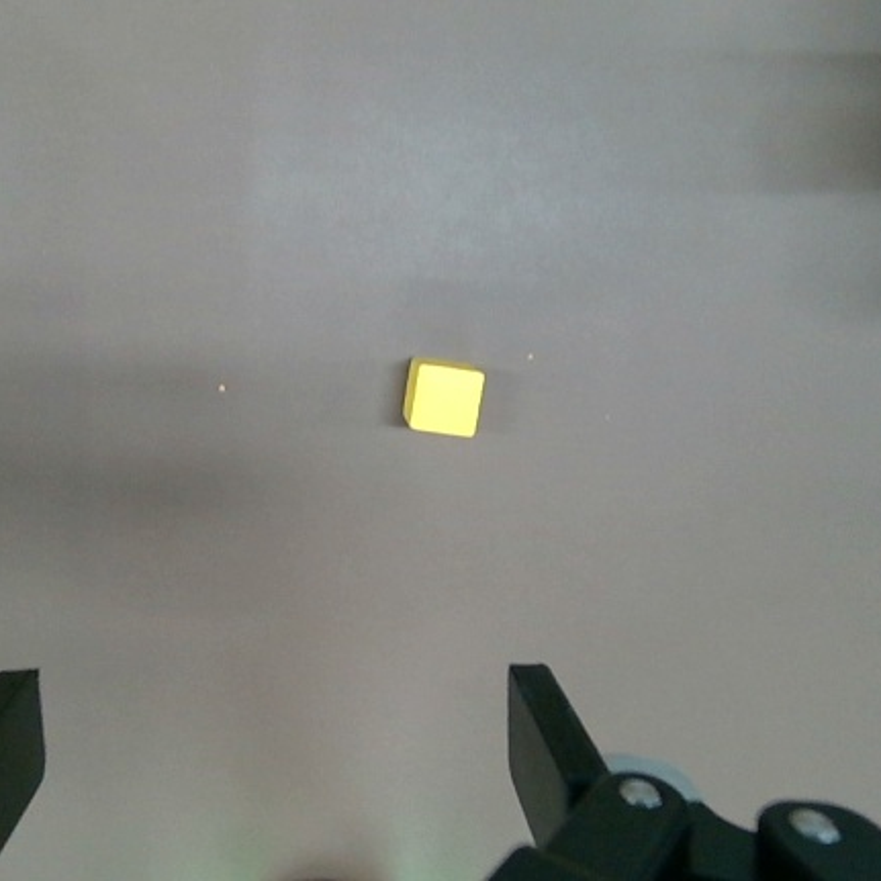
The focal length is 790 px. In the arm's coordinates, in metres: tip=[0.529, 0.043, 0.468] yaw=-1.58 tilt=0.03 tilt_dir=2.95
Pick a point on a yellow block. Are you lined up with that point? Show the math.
Yellow block: pixel (442, 391)
Going straight down, the gripper lands at: (312, 379)
Error right in the image ~ 0.097 m
Error up in the image ~ -0.004 m
Image right, in the arm's axes = (cos(yaw), sin(yaw)) = (cos(-1.58), sin(-1.58)) = (-0.009, -1.000)
Image up, in the arm's axes = (-sin(yaw), cos(yaw)) = (1.000, -0.009)
Move = error right * image right + error up * image up = 0.097 * (-0.009, -1.000) + (-0.004) * (1.000, -0.009) = (-0.005, -0.097) m
New position = tip + move = (0.529, 0.043) + (-0.005, -0.097) = (0.524, -0.054) m
Distance to move = sqrt((-0.005)**2 + (-0.097)**2) = 0.097 m
Lined up (within 0.02 m)? 0.097 >= 0.02, so no
